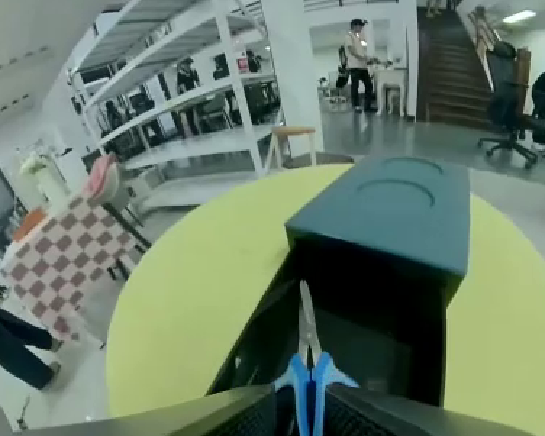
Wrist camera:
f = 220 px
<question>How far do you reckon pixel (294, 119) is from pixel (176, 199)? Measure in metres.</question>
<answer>1.3m</answer>
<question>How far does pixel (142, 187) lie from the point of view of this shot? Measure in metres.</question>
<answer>2.7m</answer>
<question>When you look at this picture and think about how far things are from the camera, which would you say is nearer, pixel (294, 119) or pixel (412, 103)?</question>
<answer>pixel (294, 119)</answer>
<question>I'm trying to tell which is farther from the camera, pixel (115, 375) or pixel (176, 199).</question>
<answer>pixel (176, 199)</answer>
